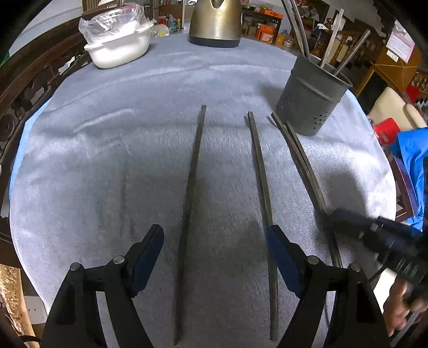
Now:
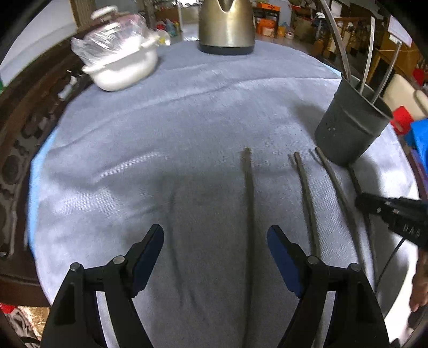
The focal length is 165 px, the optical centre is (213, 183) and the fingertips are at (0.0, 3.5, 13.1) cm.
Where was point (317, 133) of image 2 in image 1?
[278, 107]
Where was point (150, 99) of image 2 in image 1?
[135, 74]
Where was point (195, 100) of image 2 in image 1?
[172, 75]
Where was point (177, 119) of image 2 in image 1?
[153, 88]
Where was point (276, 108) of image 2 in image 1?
[243, 86]
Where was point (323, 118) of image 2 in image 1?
[283, 93]
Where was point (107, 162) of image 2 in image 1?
[89, 117]
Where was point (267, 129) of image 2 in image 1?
[230, 98]
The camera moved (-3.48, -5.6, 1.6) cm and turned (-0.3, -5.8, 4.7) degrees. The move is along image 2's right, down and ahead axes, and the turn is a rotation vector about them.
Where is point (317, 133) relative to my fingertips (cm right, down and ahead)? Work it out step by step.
In image 1: (278, 107)
Lens distortion: too large to triangulate
Depth ~ 18.2 cm
Right of the camera ~ 14.0 cm
Down from the camera ~ -6.7 cm
From the fingertips = (right, down, depth) - fingertips = (14.0, -6.7, 18.2) - (0.0, 3.5, 13.1) = (14.0, -10.2, 5.1) cm
Between the fingers? no
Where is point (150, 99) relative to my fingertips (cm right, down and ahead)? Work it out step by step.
In image 1: (135, 74)
Lens distortion: too large to triangulate
Depth ~ 23.2 cm
Right of the camera ~ -10.4 cm
Down from the camera ~ -13.8 cm
From the fingertips = (right, down, depth) - fingertips = (-10.4, -13.8, 23.2) - (0.0, 3.5, 13.1) = (-10.4, -17.3, 10.1) cm
Between the fingers? no
